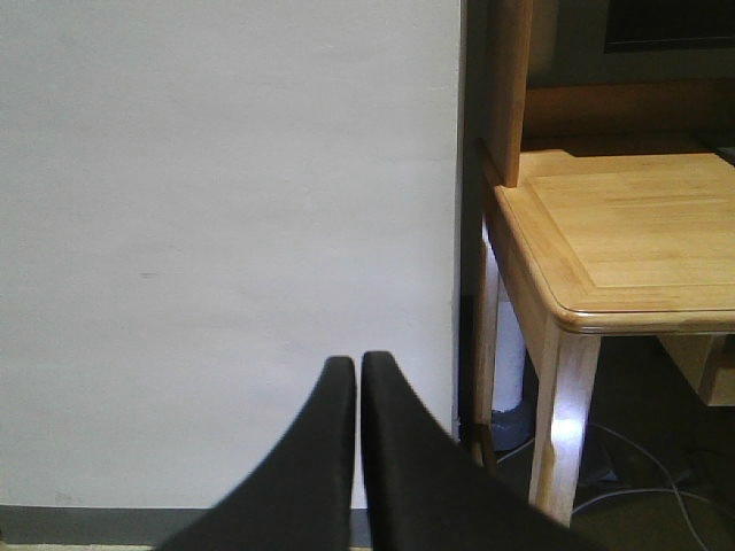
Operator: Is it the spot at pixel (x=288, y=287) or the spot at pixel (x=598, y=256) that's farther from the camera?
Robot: spot at pixel (x=288, y=287)
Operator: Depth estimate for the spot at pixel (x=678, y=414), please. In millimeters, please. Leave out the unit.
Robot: 1348
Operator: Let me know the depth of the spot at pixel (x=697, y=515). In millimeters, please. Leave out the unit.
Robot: 1116
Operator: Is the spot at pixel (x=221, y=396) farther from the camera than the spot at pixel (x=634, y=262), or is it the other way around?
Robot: spot at pixel (x=221, y=396)
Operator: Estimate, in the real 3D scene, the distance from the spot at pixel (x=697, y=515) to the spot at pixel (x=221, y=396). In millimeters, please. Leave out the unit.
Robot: 942
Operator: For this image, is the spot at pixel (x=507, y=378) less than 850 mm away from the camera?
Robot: no
